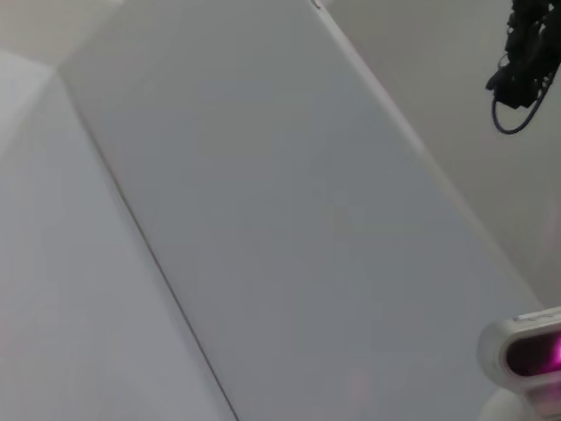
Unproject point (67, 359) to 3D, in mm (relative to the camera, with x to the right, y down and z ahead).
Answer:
(-209, 146, 711)

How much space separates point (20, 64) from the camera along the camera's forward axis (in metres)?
0.987

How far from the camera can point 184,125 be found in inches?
36.42

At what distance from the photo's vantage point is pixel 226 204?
0.885 m

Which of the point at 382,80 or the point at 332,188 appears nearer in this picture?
the point at 332,188

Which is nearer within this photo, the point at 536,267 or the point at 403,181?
the point at 403,181

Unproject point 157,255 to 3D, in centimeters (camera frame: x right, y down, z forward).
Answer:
(-15.9, 5.8, 92.7)

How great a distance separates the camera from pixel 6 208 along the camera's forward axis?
0.776 metres

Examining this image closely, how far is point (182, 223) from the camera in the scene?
913 millimetres

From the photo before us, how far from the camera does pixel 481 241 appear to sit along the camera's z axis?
0.752 m

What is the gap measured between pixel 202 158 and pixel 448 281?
1.123 feet

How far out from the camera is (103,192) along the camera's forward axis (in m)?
0.938

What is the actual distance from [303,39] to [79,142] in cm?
34.0

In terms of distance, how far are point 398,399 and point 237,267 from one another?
241 mm

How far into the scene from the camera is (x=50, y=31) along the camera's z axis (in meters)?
1.145

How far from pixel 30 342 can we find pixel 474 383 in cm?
44.1

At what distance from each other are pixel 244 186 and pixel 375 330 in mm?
234

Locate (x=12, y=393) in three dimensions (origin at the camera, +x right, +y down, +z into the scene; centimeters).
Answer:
(-23.5, 16.0, 63.4)

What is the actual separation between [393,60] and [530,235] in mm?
498

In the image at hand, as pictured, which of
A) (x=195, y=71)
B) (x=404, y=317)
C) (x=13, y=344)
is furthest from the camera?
(x=195, y=71)

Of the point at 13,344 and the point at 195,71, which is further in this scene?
the point at 195,71

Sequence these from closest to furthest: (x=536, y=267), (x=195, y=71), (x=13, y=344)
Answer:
(x=13, y=344), (x=195, y=71), (x=536, y=267)

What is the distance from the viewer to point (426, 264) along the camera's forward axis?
0.771 meters
